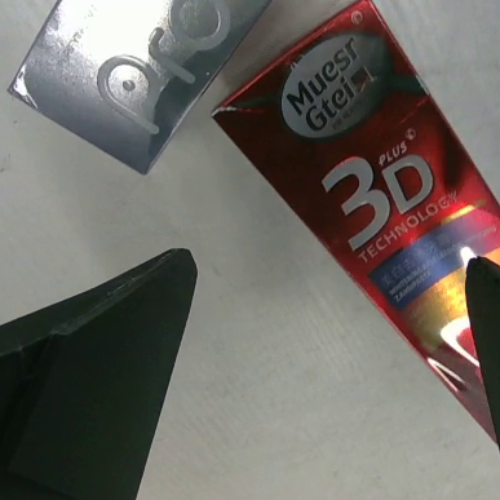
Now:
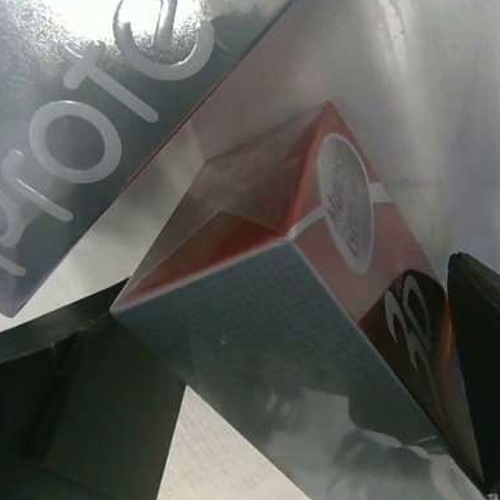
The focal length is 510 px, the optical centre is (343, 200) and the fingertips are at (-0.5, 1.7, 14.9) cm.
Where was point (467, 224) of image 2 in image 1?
[469, 103]
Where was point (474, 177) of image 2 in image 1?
[471, 63]
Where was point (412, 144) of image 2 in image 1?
[421, 38]
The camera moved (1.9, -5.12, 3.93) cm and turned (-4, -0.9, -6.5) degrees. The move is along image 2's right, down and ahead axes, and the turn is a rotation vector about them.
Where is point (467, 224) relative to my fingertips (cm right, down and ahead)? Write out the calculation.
In image 1: (469, 103)
Lens distortion: small
With the camera's turn undone = (469, 103) rotated by (4, 0.9, 6.5) degrees = (492, 81)
Shift in y = 81 - 224 = -143 px
Pixels from centre = 81 - 200 = -119 px
Depth = (focal length * move down - pixels from centre * move ahead) / shift = (510 * (-5.12) - (-119) * 3.93) / (-143) = (-2611.2 - (-467.67)) / (-143) = -2143.53 / (-143) = 15.0 cm
Right of the camera = (x - centre x) * depth / focal length = (467 - 343) * 15.0 / 510 = 3.6 cm
Down from the camera = (y - centre y) * depth / focal length = (224 - 200) * 15.0 / 510 = 0.7 cm
From the fingertips = (right, down, depth) - fingertips = (3.6, 0.7, 15.0) - (-0.5, 1.7, 14.9) = (4.1, -1.0, 0.1) cm
Between the fingers? maybe
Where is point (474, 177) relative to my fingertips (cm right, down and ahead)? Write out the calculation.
In image 1: (471, 63)
Lens distortion: small
With the camera's turn undone = (471, 63) rotated by (4, 0.9, 6.5) degrees = (499, 40)
Shift in y = 40 - 177 = -137 px
Pixels from centre = 40 - 200 = -160 px
Depth = (focal length * move down - pixels from centre * move ahead) / shift = (510 * (-5.12) - (-160) * 3.93) / (-137) = (-2611.2 - (-628.8)) / (-137) = -1982.4 / (-137) = 14.5 cm
Right of the camera = (x - centre x) * depth / focal length = (474 - 343) * 14.5 / 510 = 3.7 cm
Down from the camera = (y - centre y) * depth / focal length = (177 - 200) * 14.5 / 510 = -0.7 cm
From the fingertips = (right, down, depth) - fingertips = (3.7, -0.7, 14.5) - (-0.5, 1.7, 14.9) = (4.2, -2.4, -0.4) cm
Between the fingers? no
